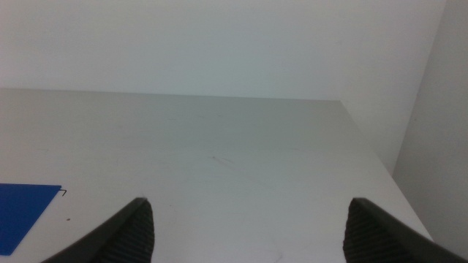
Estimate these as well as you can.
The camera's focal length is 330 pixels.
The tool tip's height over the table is 16.8cm.
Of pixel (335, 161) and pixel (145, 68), pixel (145, 68) is higher.
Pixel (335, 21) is 15.8cm above the table.
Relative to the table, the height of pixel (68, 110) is 0.0cm.
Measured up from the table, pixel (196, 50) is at 9.3cm.
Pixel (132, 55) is 7.6cm above the table.
